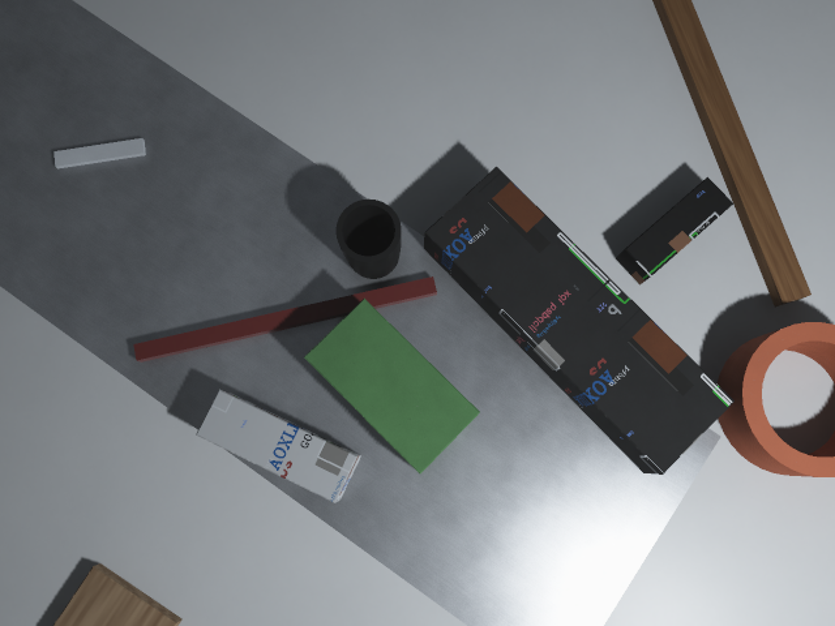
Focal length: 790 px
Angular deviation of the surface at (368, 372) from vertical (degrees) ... 90
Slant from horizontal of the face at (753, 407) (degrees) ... 0
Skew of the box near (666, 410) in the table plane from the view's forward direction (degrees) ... 44
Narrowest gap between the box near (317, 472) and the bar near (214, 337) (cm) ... 3.6
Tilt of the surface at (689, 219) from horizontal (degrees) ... 0
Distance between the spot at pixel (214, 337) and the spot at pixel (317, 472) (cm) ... 12.5
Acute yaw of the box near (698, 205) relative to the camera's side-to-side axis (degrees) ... 41
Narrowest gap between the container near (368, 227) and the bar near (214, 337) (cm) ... 0.9
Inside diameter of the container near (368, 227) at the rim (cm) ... 3.5
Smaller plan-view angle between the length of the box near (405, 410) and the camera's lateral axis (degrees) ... 45
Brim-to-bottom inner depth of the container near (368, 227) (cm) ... 5.8
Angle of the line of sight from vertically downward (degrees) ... 10
